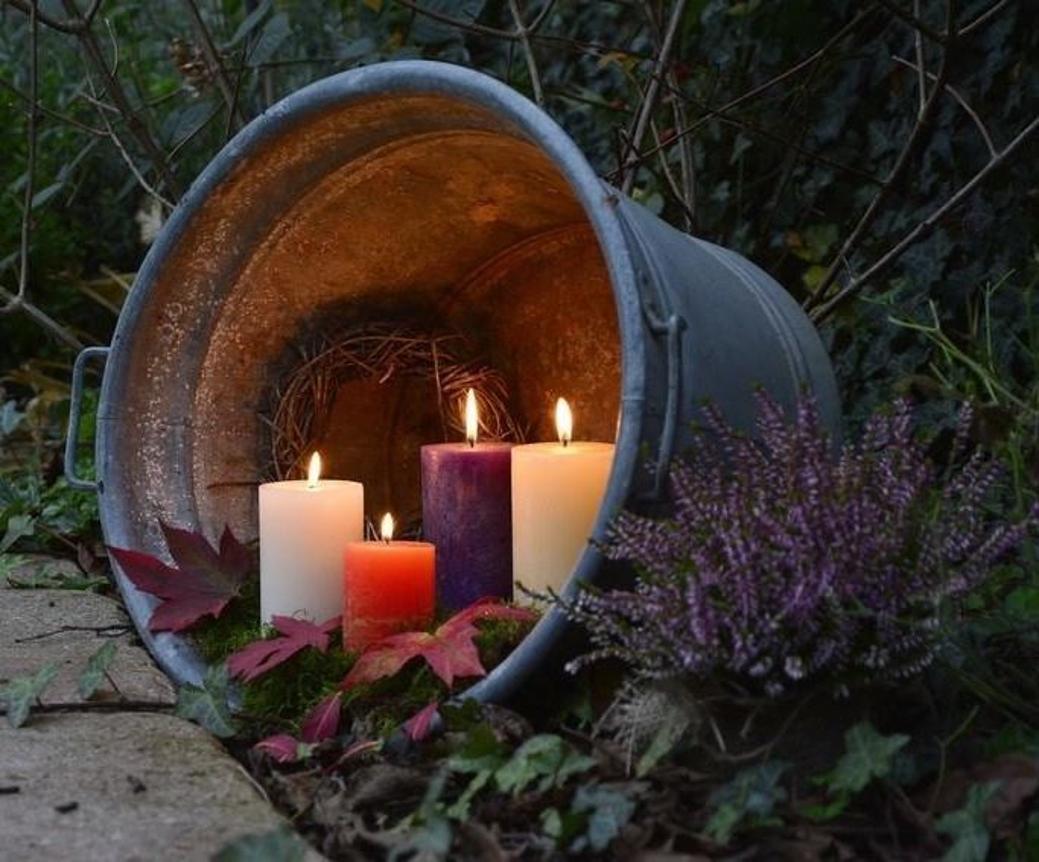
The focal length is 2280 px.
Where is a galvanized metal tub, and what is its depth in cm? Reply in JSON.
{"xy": [426, 256], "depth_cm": 186.2}
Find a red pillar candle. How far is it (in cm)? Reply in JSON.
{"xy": [385, 587], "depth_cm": 161.6}
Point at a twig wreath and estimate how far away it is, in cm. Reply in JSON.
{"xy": [382, 365], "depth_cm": 188.4}
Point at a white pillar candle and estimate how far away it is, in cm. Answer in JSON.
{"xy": [556, 503], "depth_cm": 161.2}
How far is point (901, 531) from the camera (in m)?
1.381
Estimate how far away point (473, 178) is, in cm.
175.6
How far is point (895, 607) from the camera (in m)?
1.369
